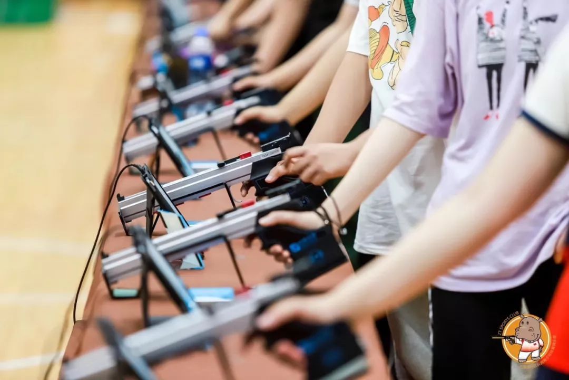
(1) Estimate the actual length of the aluminum rail @ (192, 238). Roughly is fine. Tell me briefly.
Solution: About 0.4 metres.
(2) Tell me how far it is between the pistol grip @ (280, 236) and the plastic bottle @ (200, 56). Roughly is fine. Tell me briefly.
Solution: Around 1.9 metres.
(3) Does a 0.09 metres opening suffice to grasp the pistol grip @ (280, 236) across its width?
Solution: yes
(4) checking depth order, the plastic bottle @ (200, 56) or the aluminum rail @ (192, 238) nearer the camera? Tell me briefly.
Solution: The aluminum rail is closer to the camera.
